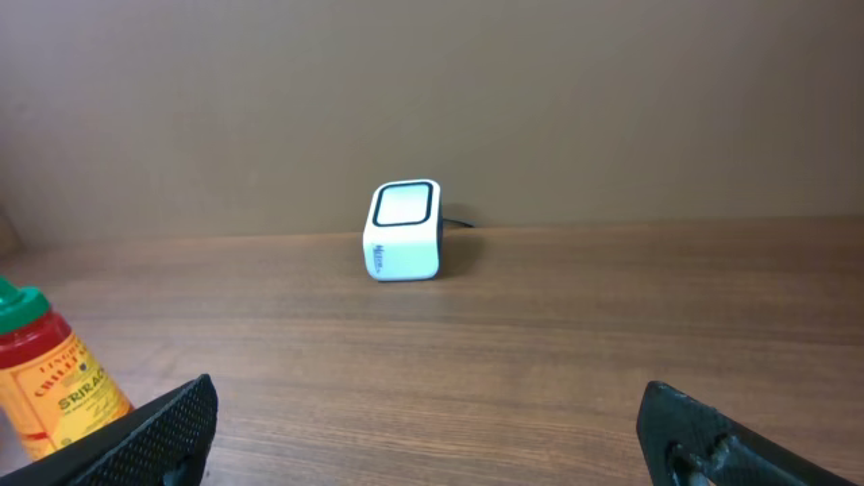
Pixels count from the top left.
1. What distance lies between the bottle and the tips of the gripper? Give it in inches.
11.5
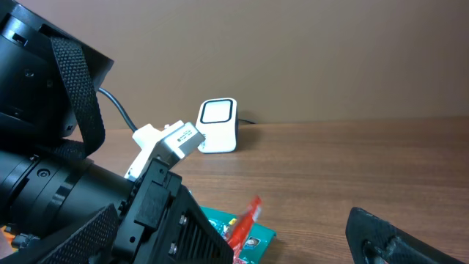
2. What distance lies between the green pouch and the tips of the gripper? Give it in inches.
8.6
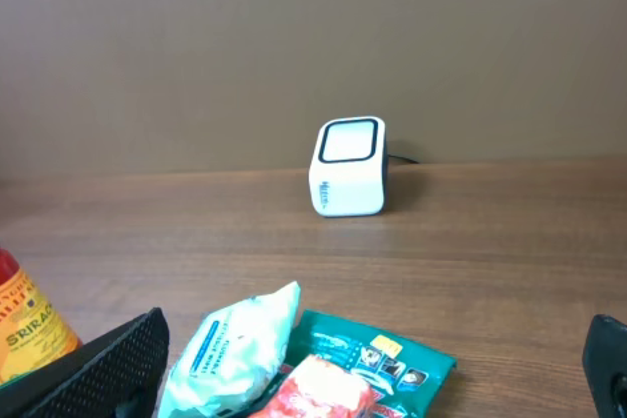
3. What distance lies between the green pouch and the tips of the gripper? Give it in inches.
8.6
